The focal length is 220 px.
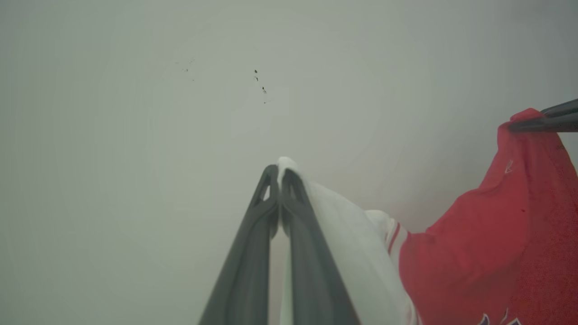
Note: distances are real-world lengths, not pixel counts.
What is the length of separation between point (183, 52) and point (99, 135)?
0.187 m

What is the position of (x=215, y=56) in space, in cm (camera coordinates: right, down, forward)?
(-12.3, -16.3, 36.3)

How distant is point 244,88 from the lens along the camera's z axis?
14.89 inches

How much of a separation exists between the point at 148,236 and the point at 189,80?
26.4 centimetres

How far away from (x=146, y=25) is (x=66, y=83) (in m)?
0.153

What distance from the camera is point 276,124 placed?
0.398 metres

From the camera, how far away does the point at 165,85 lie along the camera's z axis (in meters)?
0.350

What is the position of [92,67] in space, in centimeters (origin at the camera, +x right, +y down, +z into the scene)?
(-30.5, -13.6, 32.9)

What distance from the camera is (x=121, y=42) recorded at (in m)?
0.338

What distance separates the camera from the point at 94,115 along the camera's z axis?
330 millimetres

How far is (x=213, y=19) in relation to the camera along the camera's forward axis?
364 millimetres

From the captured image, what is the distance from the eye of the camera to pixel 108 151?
0.332 m

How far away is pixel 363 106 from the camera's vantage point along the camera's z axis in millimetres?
470

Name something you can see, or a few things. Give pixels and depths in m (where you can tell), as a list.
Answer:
- plain pale wall (181, 135): 0.358 m
- white sleeve (343, 225)
- garment (492, 234)

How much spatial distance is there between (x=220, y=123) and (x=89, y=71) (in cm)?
21.4
